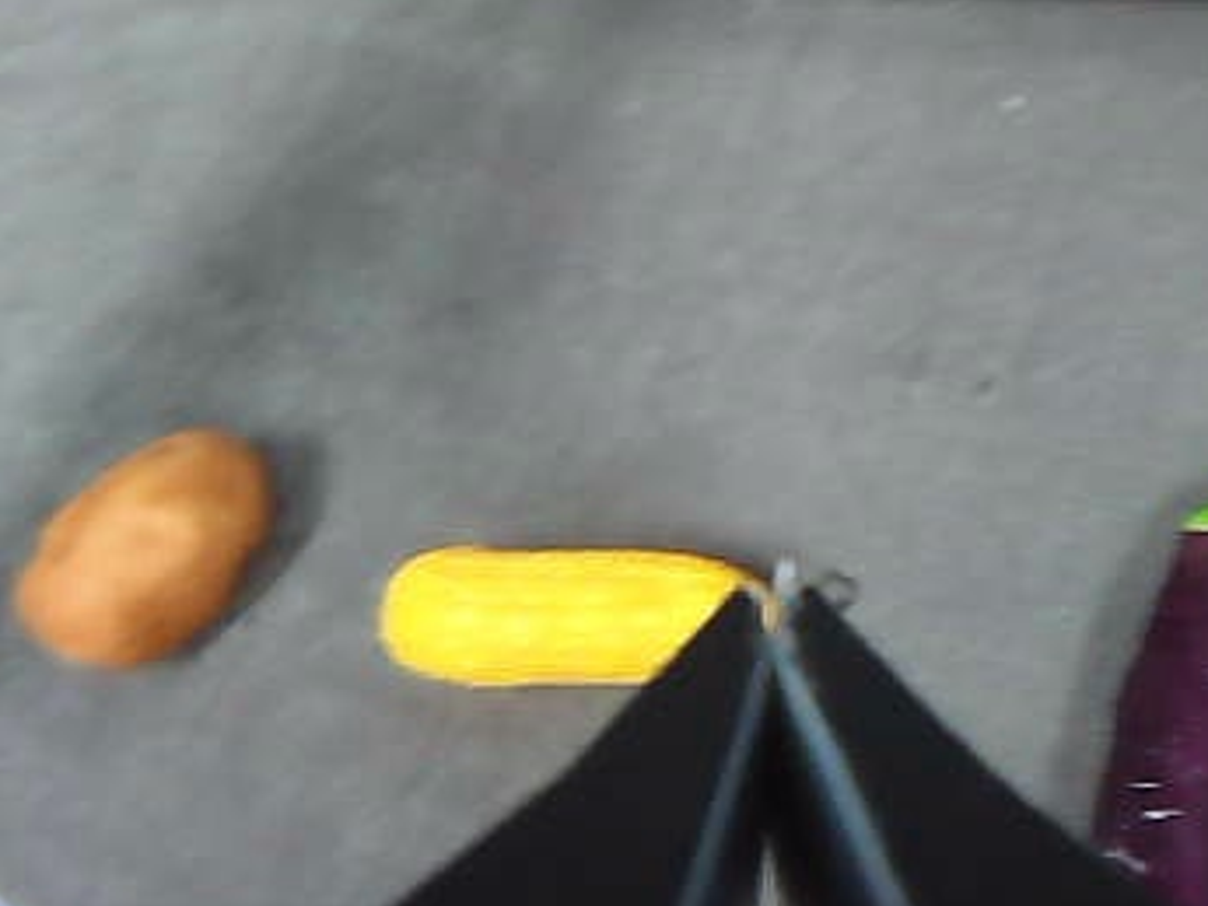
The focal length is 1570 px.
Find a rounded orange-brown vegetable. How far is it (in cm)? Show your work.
Pixel: (134, 568)
Opposite edges: (91, 481), (212, 622)
Apparent size = sqrt((212 - 91)**2 + (622 - 481)**2) = 186 px
True size ~ 6.5 cm
Depth = focal length * true size / apparent size = 1570 * 6.5 / 186 = 54.9 cm
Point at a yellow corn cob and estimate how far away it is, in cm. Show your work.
Pixel: (467, 613)
Opposite edges: (565, 550), (565, 683)
Apparent size = 683 - 550 = 133 px
True size ~ 4.1 cm
Depth = focal length * true size / apparent size = 1570 * 4.1 / 133 = 48.4 cm
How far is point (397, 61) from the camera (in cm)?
70.2
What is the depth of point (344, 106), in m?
0.699
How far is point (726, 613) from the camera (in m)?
0.123
